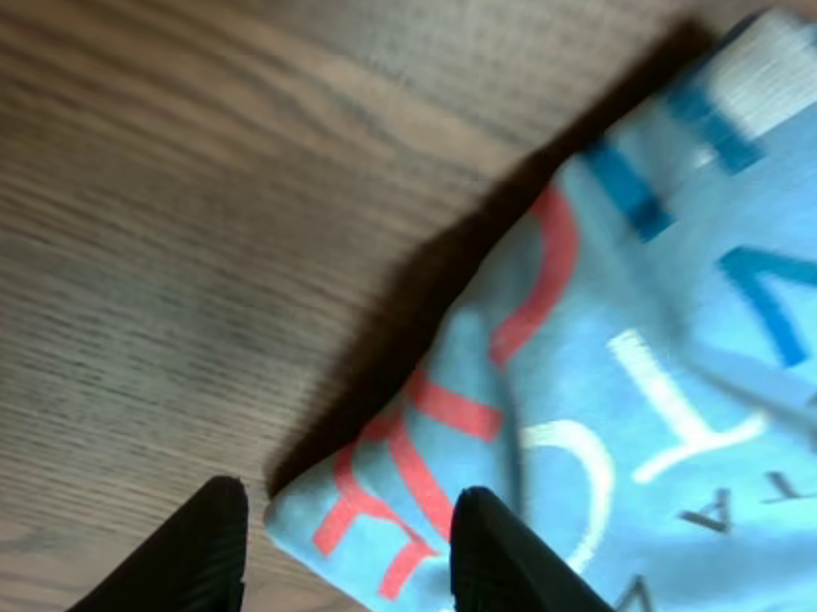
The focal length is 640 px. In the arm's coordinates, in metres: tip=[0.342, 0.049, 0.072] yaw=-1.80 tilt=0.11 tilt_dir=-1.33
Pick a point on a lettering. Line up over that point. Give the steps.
Lettering: at (749, 264)
Going straight down, the gripper lands at: (322, 291)
Offset right in the image ≈ 0.083 m
Offset up in the image ≈ 0.023 m
Image right, in the arm's axes = (cos(yaw), sin(yaw)) = (cos(-1.80), sin(-1.80)) = (-0.227, -0.974)
Image up, in the arm's axes = (-sin(yaw), cos(yaw)) = (0.974, -0.227)
Move = offset right · image right + offset up · image up = 0.083 · (-0.227, -0.974) + 0.023 · (0.974, -0.227) = (0.004, -0.086) m
Target = tip + move = (0.342, 0.049) + (0.004, -0.086) = (0.346, -0.037) m
Length of the move = √(0.004² + (-0.086)²) = 0.086 m
Lined up before moving (within 0.02 m)? 0.086 ≥ 0.02, so no
